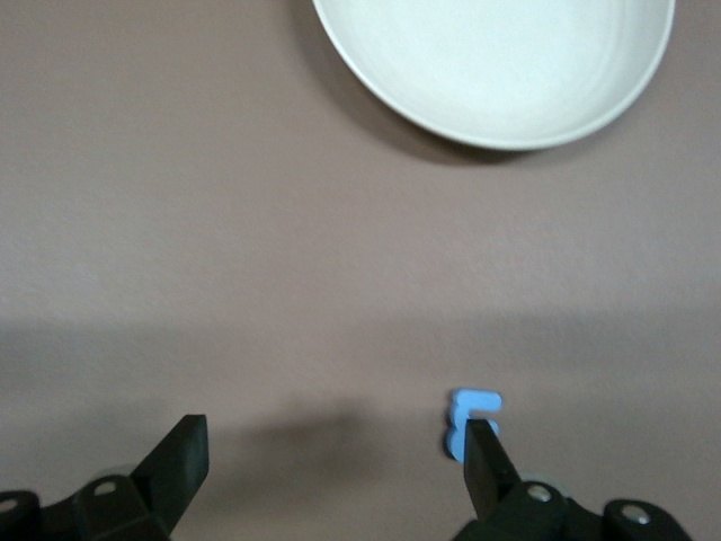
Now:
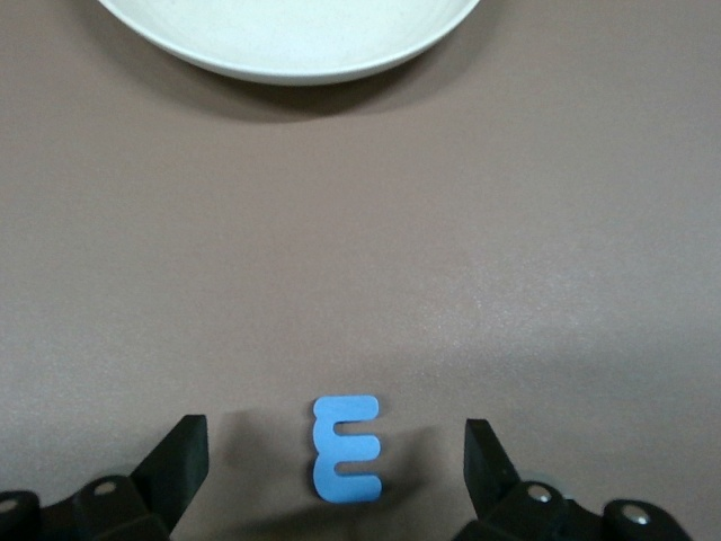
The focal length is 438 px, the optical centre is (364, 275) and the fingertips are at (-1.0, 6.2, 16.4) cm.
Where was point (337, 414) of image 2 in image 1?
[471, 403]
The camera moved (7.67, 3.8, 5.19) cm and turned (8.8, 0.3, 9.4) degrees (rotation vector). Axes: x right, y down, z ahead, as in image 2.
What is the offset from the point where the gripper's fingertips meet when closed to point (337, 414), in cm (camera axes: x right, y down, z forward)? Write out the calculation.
In image 1: (471, 403)
Lens distortion: small
With the camera's turn undone = (471, 403) rotated by (-8.8, -0.3, -9.4) degrees = (501, 459)
Parallax in x = 501 - 337 = 164 px
Pixels from centre = 501 - 364 = 137 px
Depth = (focal length × move right - pixels from centre × move ahead) / parallax = (438 × 7.67 - 137 × 5.19) / 164 = (3359.46 - 711.03) / 164 = 2648.43 / 164 = 16.1 cm
Right of the camera = (x - centre x) × depth / focal length = (337 - 364) × 16.1 / 438 = -1.0 cm
Down from the camera = (y - centre y) × depth / focal length = (414 - 275) × 16.1 / 438 = 5.1 cm
From the fingertips = (right, down, depth) - fingertips = (-1.0, 5.1, 16.1) - (-1.0, 6.2, 16.4) = (0.0, -1.1, -0.3) cm
If I closed now, would that point be between the fingertips? maybe
